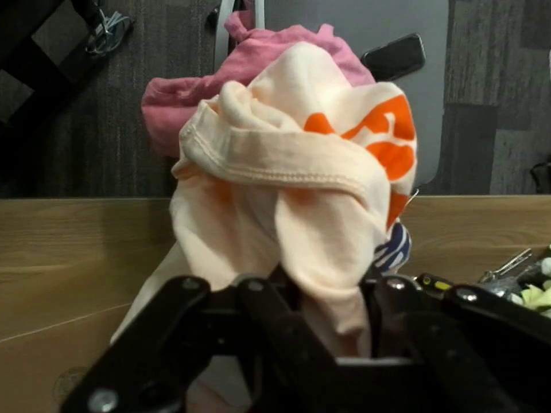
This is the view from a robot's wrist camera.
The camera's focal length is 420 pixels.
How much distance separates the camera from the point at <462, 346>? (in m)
Roughly 0.095 meters.
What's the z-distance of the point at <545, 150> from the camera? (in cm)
Looks like 190.0 centimeters.
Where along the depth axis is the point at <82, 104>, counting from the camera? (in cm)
The depth is 128.9 centimeters.
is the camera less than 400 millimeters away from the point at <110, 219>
no
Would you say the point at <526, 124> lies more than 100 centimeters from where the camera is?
yes
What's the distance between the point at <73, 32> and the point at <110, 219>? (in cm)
roughly 86.1 centimeters
